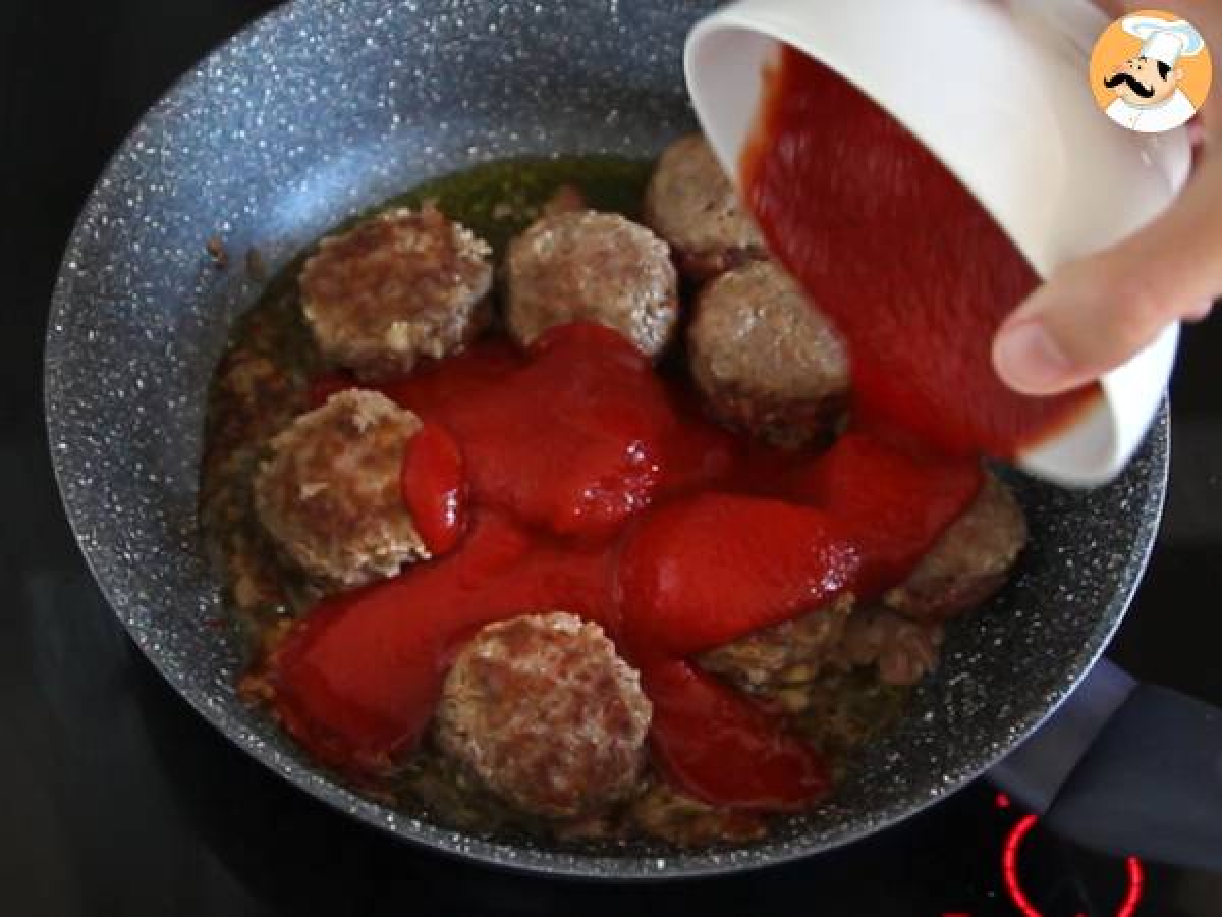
Operator: Ignore everything else; how wide is the seared meatball at (546, 716) (metres)?
Robot: 0.048 metres
Operator: Guess how far the seared meatball at (546, 716) is from the lens. (Unit: metres)
Robot: 0.545 metres
